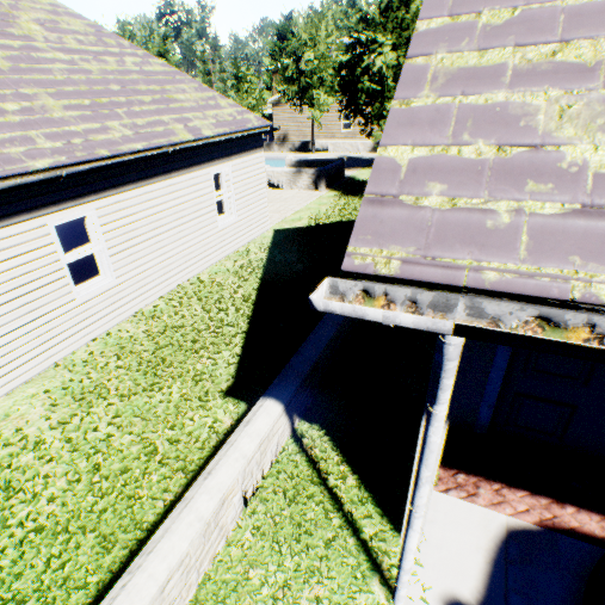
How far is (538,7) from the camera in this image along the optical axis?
7.99ft

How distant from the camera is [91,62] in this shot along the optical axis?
8.99 meters

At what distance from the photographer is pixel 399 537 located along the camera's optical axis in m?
4.16

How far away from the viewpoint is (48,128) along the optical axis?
691 centimetres

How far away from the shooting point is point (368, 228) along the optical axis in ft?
7.01

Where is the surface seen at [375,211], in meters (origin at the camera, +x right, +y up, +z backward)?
(0.39, 0.49, -2.17)

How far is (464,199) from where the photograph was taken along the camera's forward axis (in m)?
2.05

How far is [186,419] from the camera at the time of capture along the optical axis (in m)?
5.81

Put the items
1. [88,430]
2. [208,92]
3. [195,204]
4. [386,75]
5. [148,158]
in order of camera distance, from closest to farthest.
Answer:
[88,430] → [148,158] → [195,204] → [208,92] → [386,75]

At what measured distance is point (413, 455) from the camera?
5161mm

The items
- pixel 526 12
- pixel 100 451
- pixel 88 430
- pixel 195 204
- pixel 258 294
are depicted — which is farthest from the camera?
pixel 195 204

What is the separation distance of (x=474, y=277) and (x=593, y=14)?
1708 millimetres

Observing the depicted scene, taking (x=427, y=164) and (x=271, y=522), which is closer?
(x=427, y=164)

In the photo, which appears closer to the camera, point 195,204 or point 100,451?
point 100,451

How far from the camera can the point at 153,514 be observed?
14.4ft

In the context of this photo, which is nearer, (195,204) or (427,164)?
(427,164)

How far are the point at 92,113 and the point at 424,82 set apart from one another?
25.8 ft

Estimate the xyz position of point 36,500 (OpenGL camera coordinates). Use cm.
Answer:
(-339, -252, -450)

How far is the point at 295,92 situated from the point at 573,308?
31466 millimetres

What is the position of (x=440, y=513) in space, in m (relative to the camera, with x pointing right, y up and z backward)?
(1.59, -2.46, -4.39)

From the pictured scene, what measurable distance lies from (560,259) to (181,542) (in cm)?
365

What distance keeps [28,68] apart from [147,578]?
9.31 m

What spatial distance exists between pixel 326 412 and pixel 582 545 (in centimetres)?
328
